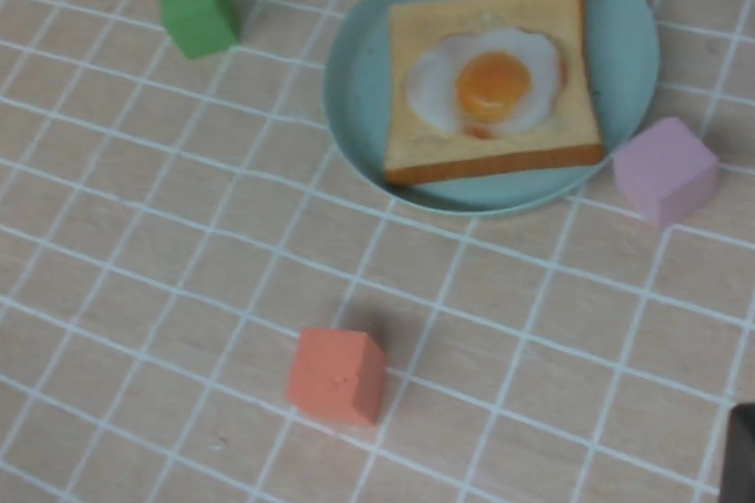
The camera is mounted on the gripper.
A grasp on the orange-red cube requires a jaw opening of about 1.9 inches.
